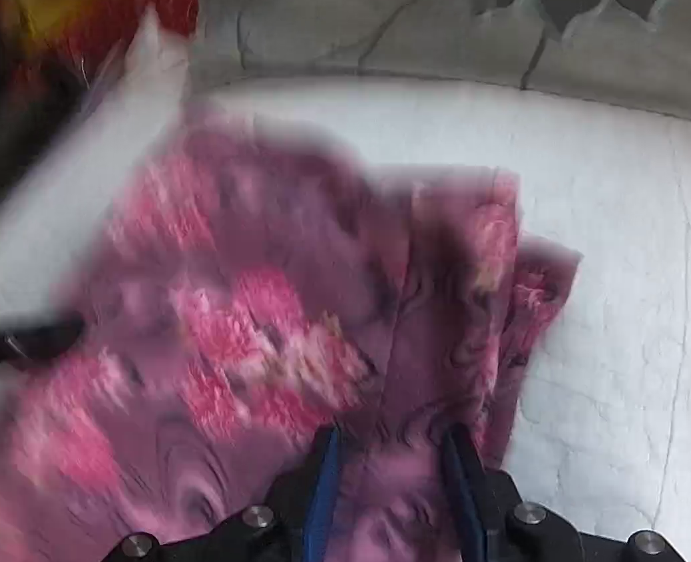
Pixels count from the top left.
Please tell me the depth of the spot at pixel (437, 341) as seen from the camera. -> 11.6 centimeters.
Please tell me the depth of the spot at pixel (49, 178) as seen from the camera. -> 43.6 centimeters.
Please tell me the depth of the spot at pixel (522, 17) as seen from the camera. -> 18.7 centimeters.
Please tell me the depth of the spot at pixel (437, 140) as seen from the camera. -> 21.0 centimeters.
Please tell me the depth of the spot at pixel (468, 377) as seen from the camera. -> 10.9 centimeters.
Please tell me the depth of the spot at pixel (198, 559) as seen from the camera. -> 6.5 centimeters.
